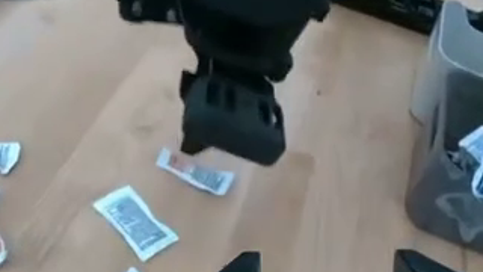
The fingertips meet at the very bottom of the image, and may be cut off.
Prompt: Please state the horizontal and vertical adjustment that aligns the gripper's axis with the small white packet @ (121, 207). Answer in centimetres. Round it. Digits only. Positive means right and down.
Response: [-13, 9]

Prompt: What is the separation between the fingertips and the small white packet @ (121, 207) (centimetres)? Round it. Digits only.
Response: 28

